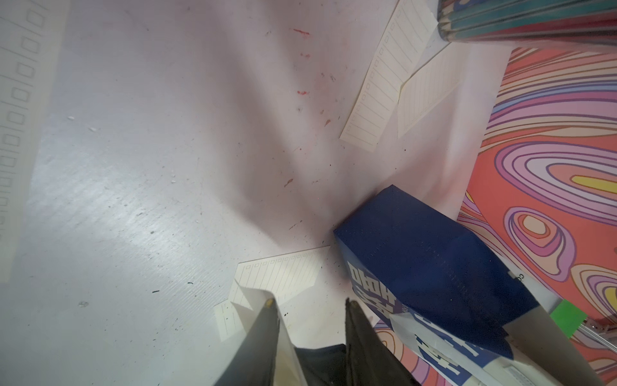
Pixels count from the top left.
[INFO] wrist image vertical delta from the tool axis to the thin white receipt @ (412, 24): Up: 0.127 meters
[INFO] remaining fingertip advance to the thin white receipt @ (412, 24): 0.193 meters
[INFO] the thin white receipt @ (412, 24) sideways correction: Right: 0.100 meters
